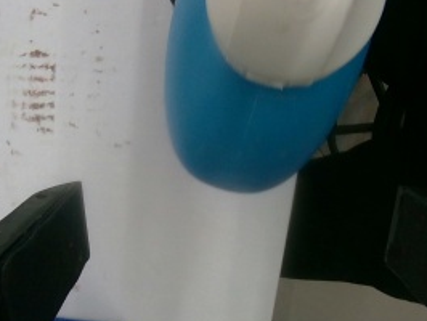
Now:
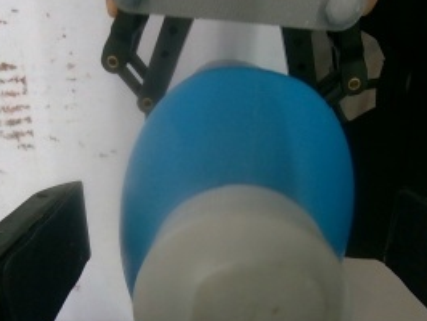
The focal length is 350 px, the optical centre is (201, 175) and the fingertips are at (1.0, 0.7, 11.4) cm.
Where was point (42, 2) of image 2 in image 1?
out of view
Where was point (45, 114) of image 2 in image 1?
[68, 101]
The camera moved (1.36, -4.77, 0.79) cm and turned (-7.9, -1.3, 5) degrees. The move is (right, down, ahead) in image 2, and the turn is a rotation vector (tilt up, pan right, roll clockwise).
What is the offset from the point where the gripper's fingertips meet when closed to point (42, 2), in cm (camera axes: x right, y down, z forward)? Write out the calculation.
Match in image 1: out of view, so can't triangulate
Estimated depth ≈ 27.9 cm
Right of the camera ≈ -12.8 cm
Down from the camera ≈ -14.0 cm
From the fingertips = (right, down, depth) − fingertips = (-12.8, -14.0, 27.9) − (1.0, 0.7, 11.4) = (-13.8, -14.7, 16.5) cm
If I closed now, would that point be between the fingertips? no
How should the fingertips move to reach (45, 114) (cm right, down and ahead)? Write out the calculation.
Match in image 1: (68, 101)
Lens distortion: small
Corrected for the turn = (68, 101) rotated by (7.9, 1.3, -5) degrees = (64, 62)
Parallax in y = 62 − 114 = -52 px
Pixels from centre = 62 − 175 = -113 px
Depth = (focal length × move down − pixels from centre × move ahead) / parallax = (350 × (-4.77) − (-113) × 0.79) / (-52) = (-1669.5 − (-89.27)) / (-52) = -1580.23 / (-52) = 30.4 cm
Right of the camera = (x − centre x) × depth / focal length = (45 − 201) × 30.4 / 350 = -13.5 cm
Down from the camera = (y − centre y) × depth / focal length = (114 − 175) × 30.4 / 350 = -5.3 cm
From the fingertips = (right, down, depth) − fingertips = (-13.5, -5.3, 30.4) − (1.0, 0.7, 11.4) = (-14.5, -6.0, 19.0) cm
If I closed now, would that point be between the fingertips? no
